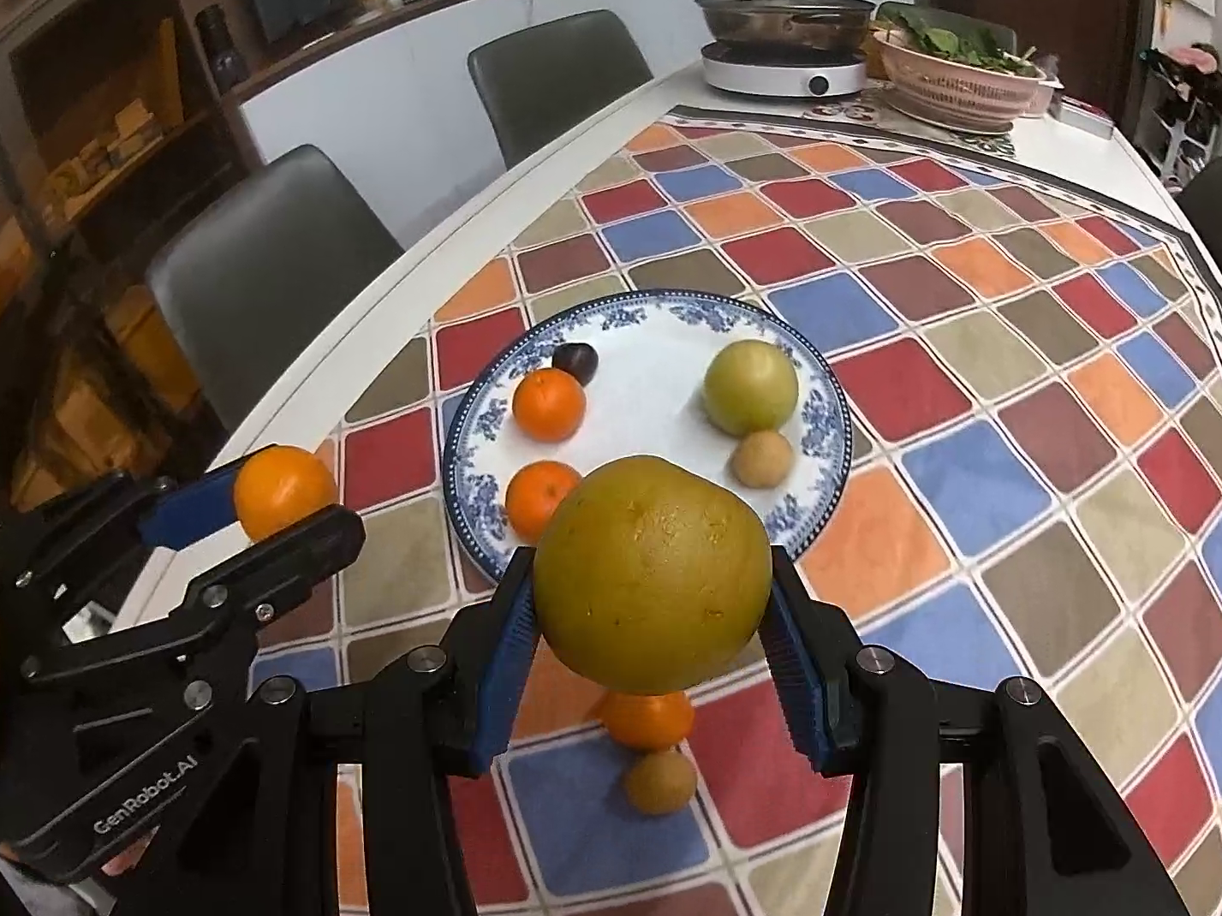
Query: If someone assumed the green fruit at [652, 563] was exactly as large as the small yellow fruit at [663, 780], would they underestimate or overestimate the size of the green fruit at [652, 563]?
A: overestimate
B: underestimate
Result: B
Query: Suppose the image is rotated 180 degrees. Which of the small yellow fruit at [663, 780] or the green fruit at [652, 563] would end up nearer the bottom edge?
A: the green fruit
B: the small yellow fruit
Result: A
